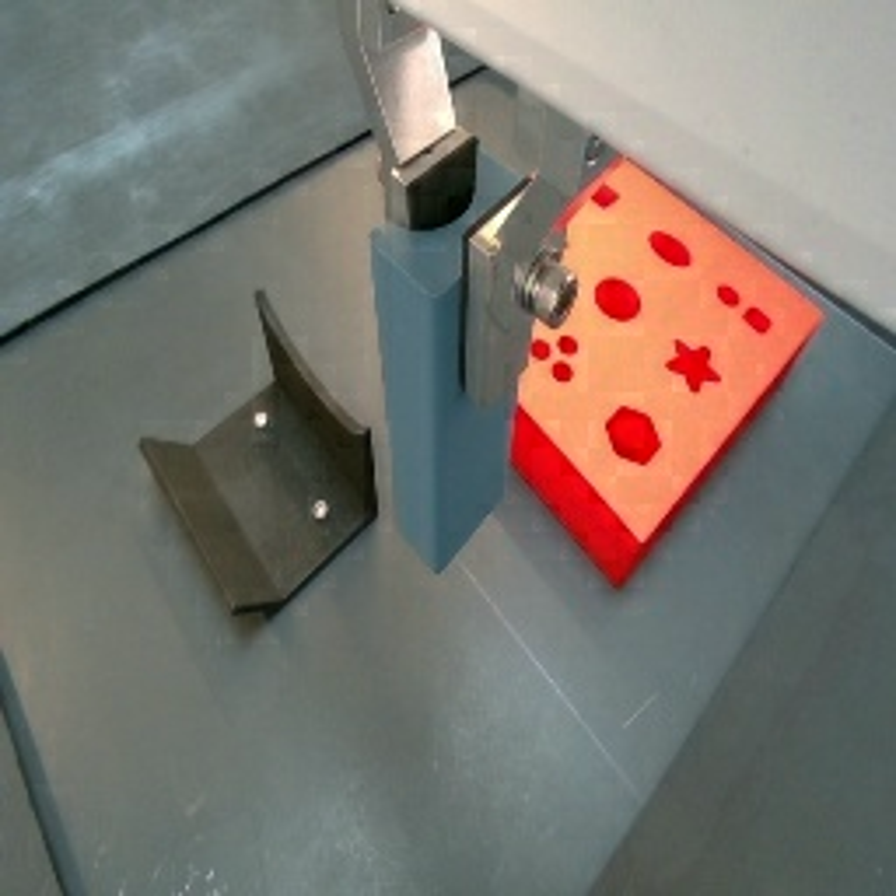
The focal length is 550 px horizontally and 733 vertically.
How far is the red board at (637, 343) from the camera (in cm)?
40.3
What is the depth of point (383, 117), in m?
0.124
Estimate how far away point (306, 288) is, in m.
0.477
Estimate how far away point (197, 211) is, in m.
0.501
